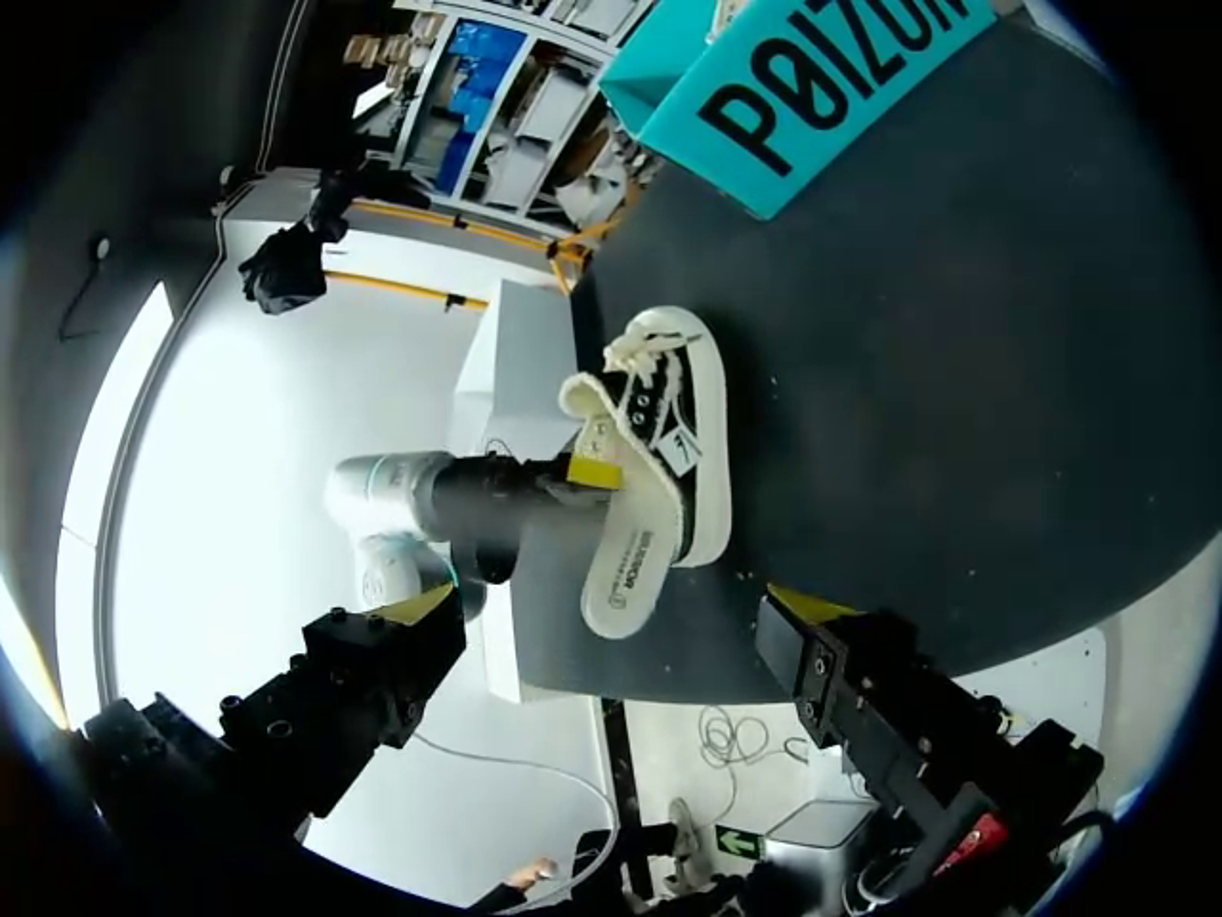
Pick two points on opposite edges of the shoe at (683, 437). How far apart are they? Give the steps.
True size ≈ 17.5 cm
Edge pixels: (615, 340), (731, 504)
Apparent size = √((731 - 615)² + (504 - 340)²) = 201 px
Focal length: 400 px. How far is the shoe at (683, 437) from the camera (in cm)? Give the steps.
Depth = focal length · true size / apparent size = 400 · 17.5 / 201 = 34.8 cm
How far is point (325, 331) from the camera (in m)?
1.598
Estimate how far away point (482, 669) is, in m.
1.423
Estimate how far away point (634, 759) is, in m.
1.491
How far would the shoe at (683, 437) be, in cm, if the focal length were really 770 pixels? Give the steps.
Depth = focal length · true size / apparent size = 770 · 17.5 / 201 = 67.0 cm
